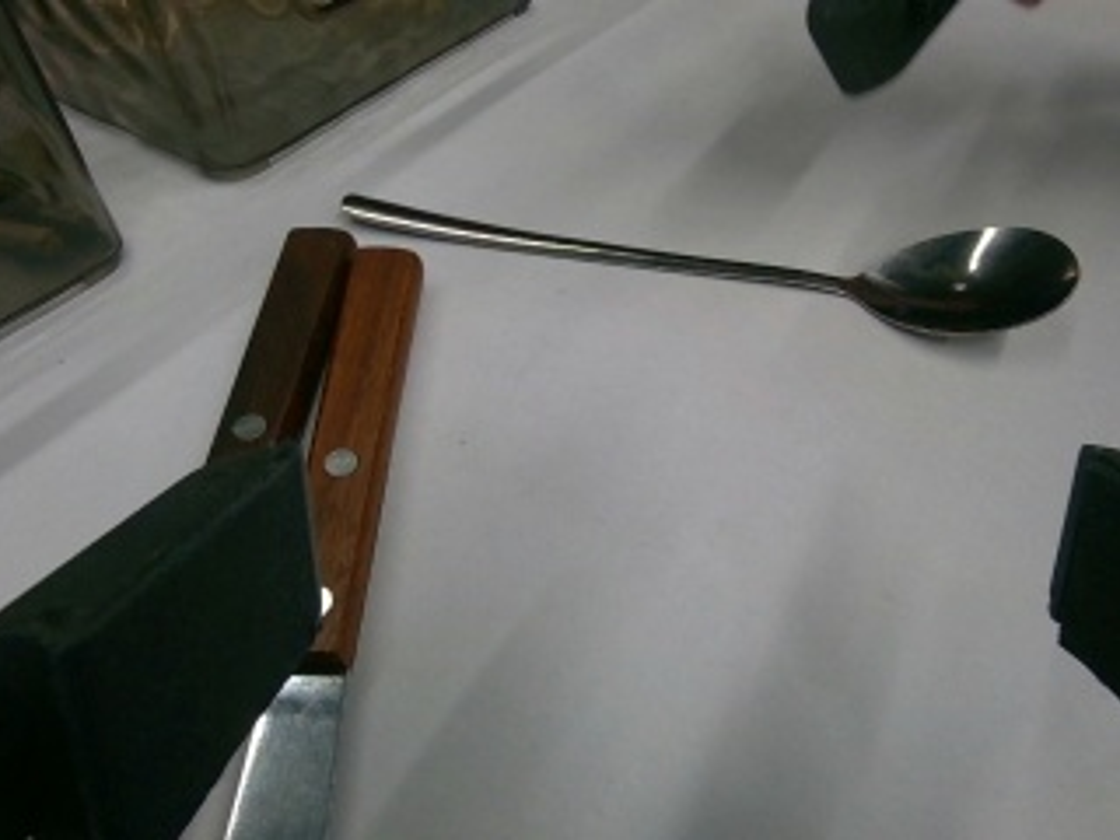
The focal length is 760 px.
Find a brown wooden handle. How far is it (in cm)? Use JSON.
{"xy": [267, 407], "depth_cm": 14.6}
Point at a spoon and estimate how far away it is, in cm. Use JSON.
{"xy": [974, 281], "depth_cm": 18.9}
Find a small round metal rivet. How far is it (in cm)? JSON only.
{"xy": [341, 463], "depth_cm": 14.1}
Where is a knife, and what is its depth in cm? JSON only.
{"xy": [285, 796], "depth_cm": 11.1}
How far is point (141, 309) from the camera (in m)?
0.172
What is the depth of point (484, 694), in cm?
12.7
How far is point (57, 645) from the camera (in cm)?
5.0
